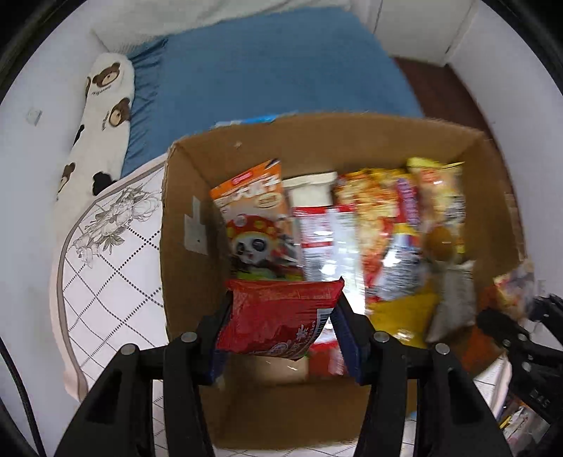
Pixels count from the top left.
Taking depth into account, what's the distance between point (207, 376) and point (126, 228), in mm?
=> 248 mm
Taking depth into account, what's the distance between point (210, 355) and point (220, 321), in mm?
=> 21 mm
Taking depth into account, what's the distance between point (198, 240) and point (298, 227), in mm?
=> 89 mm
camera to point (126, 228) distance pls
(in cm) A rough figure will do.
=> It's about 23 cm away.
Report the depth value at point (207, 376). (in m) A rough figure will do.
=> I'd estimate 0.06 m.
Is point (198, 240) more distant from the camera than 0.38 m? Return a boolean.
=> False
